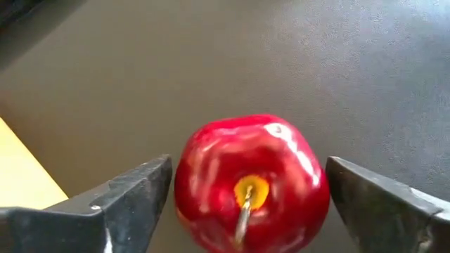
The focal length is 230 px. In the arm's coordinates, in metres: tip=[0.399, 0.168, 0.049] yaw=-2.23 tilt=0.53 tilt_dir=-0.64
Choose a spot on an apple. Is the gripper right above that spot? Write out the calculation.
Apple: pixel (251, 184)
Going straight down, the gripper lands at: (248, 168)
Offset right in the image ≈ 0.000 m
Offset up in the image ≈ -0.006 m
Image right, in the arm's axes = (cos(yaw), sin(yaw)) = (cos(-2.23), sin(-2.23)) = (-0.612, -0.790)
Image up, in the arm's axes = (-sin(yaw), cos(yaw)) = (0.790, -0.612)
Move = offset right × image right + offset up × image up = 0.000 × (-0.612, -0.790) + (-0.006) × (0.790, -0.612) = (-0.005, 0.004) m
New position = tip + move = (0.399, 0.168) + (-0.005, 0.004) = (0.394, 0.172) m
Length of the move = √((-0.005)² + 0.004²) = 0.006 m
Lined up (within 0.02 m)? 0.006 < 0.02, so yes
